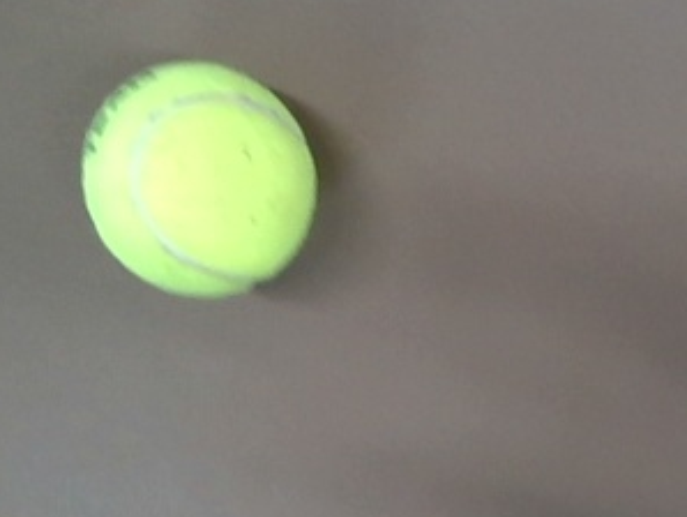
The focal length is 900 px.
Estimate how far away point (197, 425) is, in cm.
34.0
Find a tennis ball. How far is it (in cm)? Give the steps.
Location: (199, 165)
Edges: (198, 63), (198, 296)
Size in the image = 296 − 63 = 233 px
Real size ≈ 6.7 cm
Depth = focal length × real size ÷ size in the image = 900 × 6.7 ÷ 233 = 25.9 cm
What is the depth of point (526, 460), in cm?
33.3
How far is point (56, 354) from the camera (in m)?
0.331
